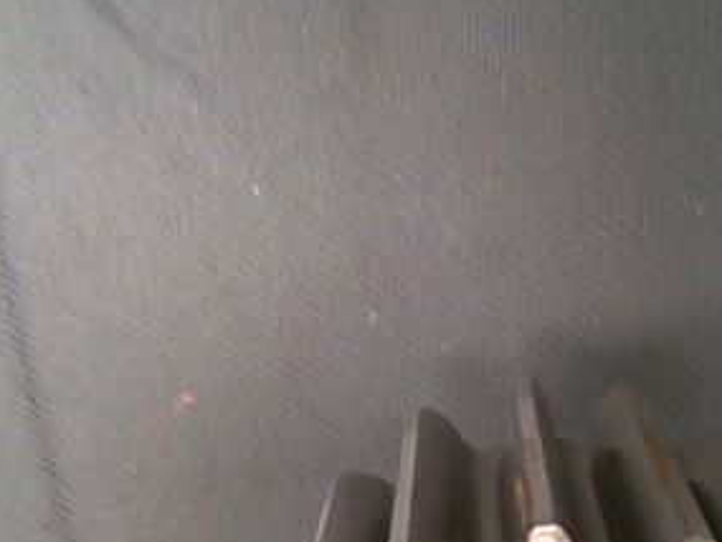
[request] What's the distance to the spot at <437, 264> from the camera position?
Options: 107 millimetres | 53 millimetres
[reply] 107 millimetres
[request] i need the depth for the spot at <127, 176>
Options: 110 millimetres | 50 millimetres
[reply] 110 millimetres
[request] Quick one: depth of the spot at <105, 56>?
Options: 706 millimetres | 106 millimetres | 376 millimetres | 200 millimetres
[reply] 106 millimetres
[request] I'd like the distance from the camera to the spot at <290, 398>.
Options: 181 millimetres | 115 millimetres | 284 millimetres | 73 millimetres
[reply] 115 millimetres
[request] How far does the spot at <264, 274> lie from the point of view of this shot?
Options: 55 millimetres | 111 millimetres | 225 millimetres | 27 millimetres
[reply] 111 millimetres
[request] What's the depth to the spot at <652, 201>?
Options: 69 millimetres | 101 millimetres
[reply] 101 millimetres
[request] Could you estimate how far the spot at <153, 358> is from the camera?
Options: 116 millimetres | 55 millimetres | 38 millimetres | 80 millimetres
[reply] 116 millimetres
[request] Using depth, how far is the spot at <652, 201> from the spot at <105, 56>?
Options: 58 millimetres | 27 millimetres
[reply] 58 millimetres
